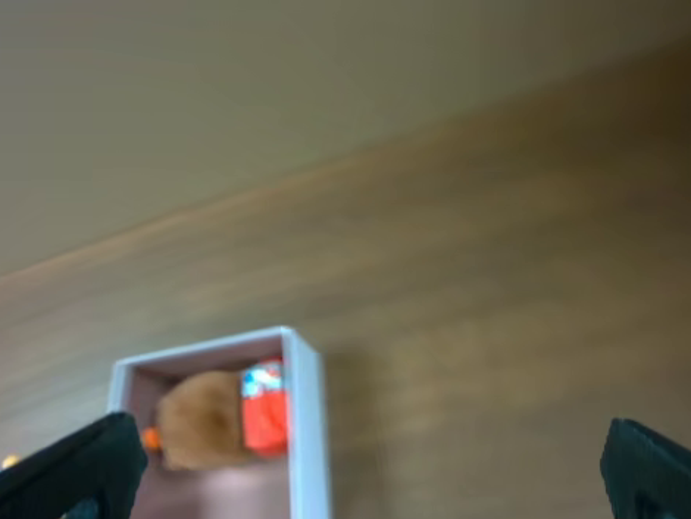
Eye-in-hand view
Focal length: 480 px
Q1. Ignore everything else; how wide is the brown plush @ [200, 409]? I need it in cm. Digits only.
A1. 7.9

